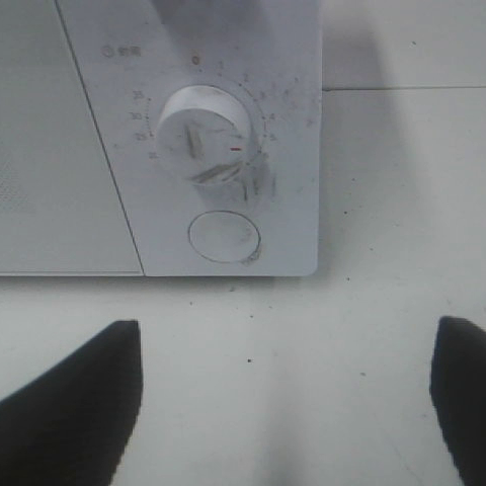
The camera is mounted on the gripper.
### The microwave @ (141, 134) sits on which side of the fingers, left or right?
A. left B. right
A.

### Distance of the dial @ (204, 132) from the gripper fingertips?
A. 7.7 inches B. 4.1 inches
B.

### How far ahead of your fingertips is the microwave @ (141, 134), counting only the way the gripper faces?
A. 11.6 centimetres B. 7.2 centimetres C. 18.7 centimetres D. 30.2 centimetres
A.

